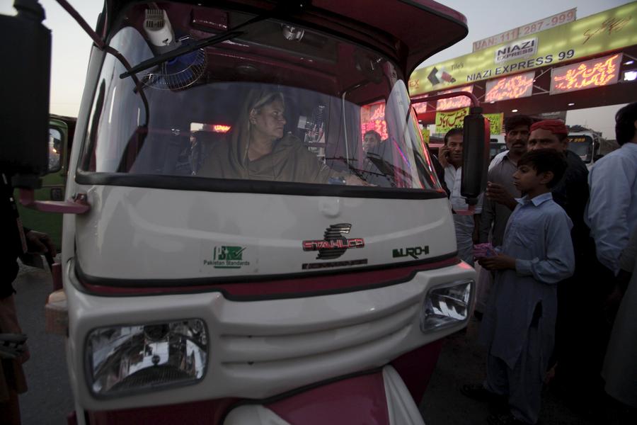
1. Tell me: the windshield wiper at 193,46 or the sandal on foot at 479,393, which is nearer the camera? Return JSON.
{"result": "windshield wiper"}
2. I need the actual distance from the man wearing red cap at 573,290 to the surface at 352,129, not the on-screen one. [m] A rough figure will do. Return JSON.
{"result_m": 1.5}
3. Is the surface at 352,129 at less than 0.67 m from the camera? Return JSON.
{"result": false}
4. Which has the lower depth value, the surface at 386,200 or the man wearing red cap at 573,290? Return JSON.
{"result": "surface at 386,200"}
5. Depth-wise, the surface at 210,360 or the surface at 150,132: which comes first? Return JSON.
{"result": "surface at 210,360"}
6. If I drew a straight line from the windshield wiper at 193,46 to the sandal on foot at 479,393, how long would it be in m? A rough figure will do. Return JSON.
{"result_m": 2.0}
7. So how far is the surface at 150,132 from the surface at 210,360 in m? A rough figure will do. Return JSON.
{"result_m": 0.7}
